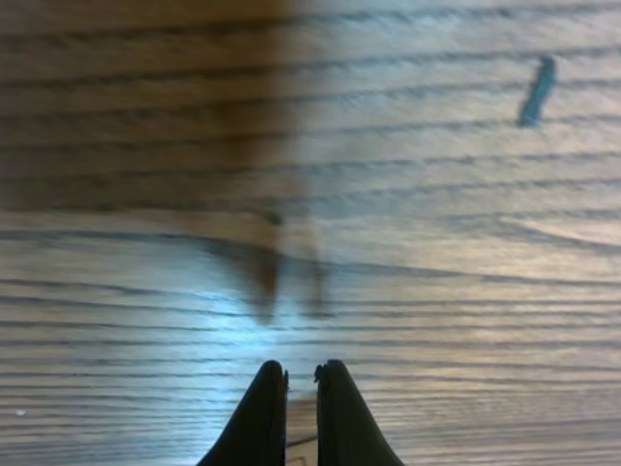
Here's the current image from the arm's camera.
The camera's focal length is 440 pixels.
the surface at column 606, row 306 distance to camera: 0.12 m
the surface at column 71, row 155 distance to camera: 0.08 m
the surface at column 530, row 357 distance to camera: 0.12 m
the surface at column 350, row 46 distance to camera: 0.08 m
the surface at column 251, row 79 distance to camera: 0.08 m
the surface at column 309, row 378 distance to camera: 0.12 m
